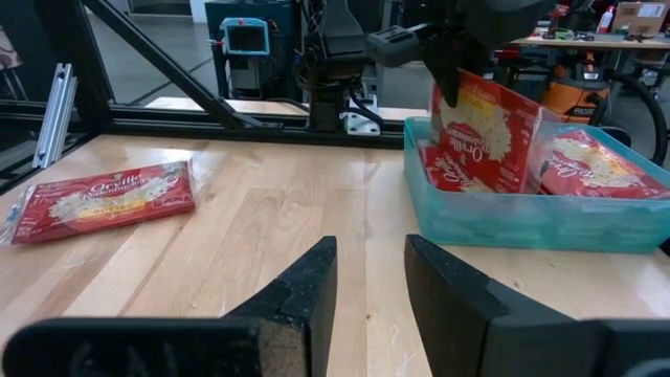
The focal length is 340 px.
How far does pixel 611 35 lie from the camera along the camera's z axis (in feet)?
8.503

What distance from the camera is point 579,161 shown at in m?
0.372

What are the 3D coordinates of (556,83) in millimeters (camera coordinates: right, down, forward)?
(1635, -798, 2493)

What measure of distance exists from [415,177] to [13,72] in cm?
252.8

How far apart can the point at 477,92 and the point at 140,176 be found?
1.251 feet

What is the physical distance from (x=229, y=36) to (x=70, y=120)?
81.20 inches

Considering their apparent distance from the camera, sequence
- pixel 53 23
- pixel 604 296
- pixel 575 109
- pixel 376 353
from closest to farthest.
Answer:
pixel 376 353
pixel 604 296
pixel 53 23
pixel 575 109

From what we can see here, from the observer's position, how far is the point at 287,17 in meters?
2.330

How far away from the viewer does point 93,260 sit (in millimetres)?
304

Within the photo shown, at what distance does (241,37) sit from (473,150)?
2.324 meters

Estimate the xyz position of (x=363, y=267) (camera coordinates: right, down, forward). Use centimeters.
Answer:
(2.5, 7.0, 30.8)

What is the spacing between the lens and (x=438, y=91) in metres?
0.366

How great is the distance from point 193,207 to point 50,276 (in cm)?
13.2

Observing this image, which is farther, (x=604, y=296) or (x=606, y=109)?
(x=606, y=109)

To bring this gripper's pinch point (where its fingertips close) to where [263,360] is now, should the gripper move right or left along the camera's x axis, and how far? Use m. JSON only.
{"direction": "left", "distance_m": 0.018}

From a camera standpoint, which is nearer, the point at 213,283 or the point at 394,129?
the point at 213,283

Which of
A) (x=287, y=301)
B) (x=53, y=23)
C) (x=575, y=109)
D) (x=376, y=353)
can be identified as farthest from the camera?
(x=575, y=109)

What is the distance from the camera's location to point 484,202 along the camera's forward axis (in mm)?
301

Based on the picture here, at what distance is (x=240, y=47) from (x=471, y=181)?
92.66 inches

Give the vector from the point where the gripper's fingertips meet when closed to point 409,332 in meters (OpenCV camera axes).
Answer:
(0.044, 0.088, 0.144)

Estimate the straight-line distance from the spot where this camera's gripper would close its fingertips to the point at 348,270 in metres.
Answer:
0.202

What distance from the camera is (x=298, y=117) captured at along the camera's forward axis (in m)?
0.547

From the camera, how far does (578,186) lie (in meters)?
0.337

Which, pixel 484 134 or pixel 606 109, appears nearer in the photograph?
pixel 484 134

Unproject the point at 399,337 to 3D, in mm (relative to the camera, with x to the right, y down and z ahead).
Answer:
(46, 109, 250)

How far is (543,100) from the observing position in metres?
2.607

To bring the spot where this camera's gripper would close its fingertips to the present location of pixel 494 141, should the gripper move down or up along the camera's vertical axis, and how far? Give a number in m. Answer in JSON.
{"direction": "up", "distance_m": 0.063}
